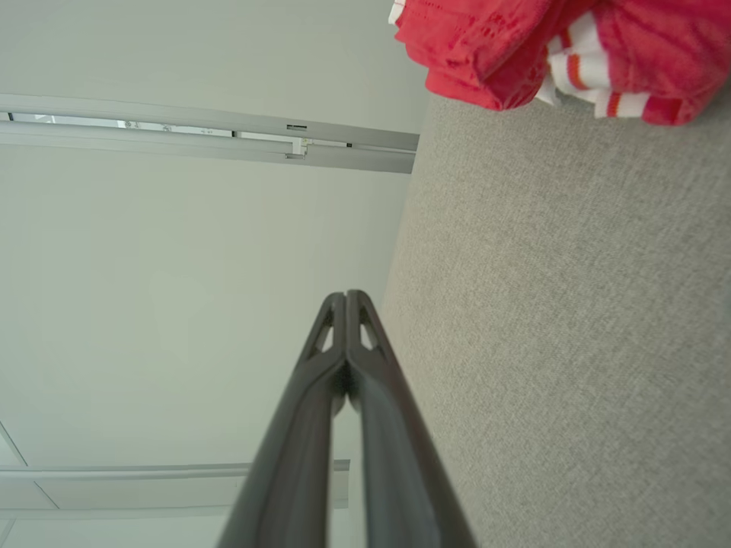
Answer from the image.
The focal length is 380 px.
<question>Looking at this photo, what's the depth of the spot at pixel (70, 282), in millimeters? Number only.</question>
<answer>721</answer>
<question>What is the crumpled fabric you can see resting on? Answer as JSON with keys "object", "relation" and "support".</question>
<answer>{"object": "crumpled fabric", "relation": "on", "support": "grey textured surface"}</answer>
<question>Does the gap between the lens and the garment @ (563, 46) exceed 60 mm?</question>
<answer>Yes.</answer>
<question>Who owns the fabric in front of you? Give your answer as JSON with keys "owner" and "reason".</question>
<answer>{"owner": null, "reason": "I can't tell who owns the fabric from the photo"}</answer>
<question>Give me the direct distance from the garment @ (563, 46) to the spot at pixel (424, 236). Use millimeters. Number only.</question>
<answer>215</answer>
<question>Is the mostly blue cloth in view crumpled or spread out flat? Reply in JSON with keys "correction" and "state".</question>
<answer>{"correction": "The cloth is mostly red, with some white, not blue", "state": "crumpled"}</answer>
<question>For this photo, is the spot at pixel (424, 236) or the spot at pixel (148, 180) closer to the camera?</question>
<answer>spot at pixel (424, 236)</answer>
